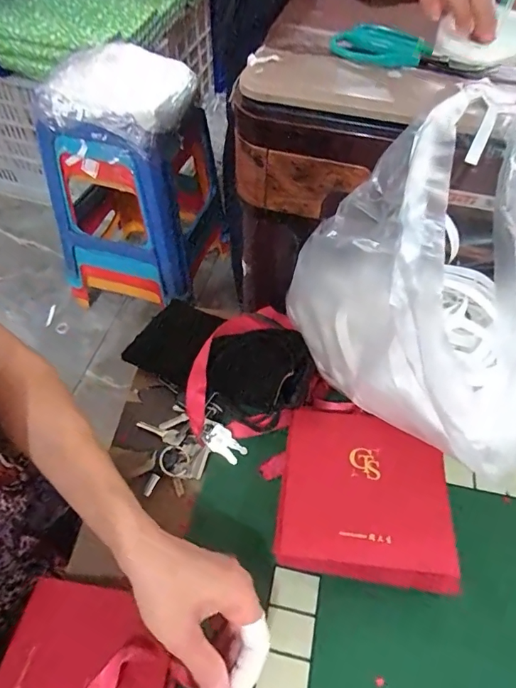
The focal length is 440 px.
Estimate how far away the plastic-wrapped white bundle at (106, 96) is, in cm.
85.9
